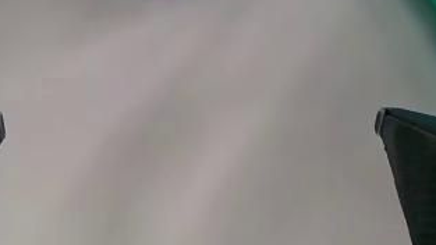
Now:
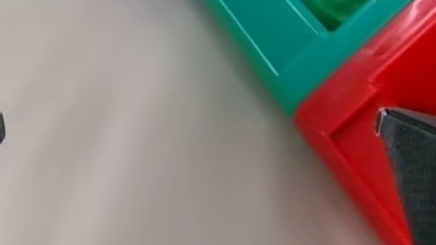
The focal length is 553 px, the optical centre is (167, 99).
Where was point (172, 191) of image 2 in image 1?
[378, 191]
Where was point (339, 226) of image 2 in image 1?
out of view
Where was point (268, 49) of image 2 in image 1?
out of view
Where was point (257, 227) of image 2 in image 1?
out of view
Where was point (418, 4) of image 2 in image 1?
out of view
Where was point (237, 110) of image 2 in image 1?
out of view
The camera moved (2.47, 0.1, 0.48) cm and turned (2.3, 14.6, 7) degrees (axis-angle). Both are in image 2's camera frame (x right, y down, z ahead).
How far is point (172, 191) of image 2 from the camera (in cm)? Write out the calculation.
In image 1: (378, 191)
Lens distortion: small
Corrected for the turn = (378, 191) rotated by (-2.3, -14.6, -7) degrees = (239, 191)
Disparity in x = 239 − 172 = 67 px
Pixels from centre = 239 − 167 = 72 px
Depth = (focal length × move right − pixels from centre × move ahead) ÷ disparity = (553 × 2.47 − 72 × 0.48) ÷ 67 = (1365.91 − 34.56) ÷ 67 = 1331.35 ÷ 67 = 19.9 cm
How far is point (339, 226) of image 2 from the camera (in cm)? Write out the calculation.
In image 1: out of view, so can't triangulate
Estimated depth ≈ 18.3 cm
